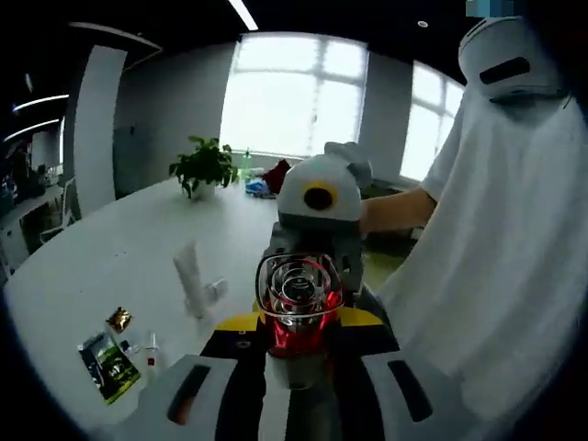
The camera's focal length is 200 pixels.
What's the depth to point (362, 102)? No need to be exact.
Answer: 2018 millimeters.
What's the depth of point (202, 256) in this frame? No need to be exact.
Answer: 544 millimeters.
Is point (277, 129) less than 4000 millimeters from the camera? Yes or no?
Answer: Yes.
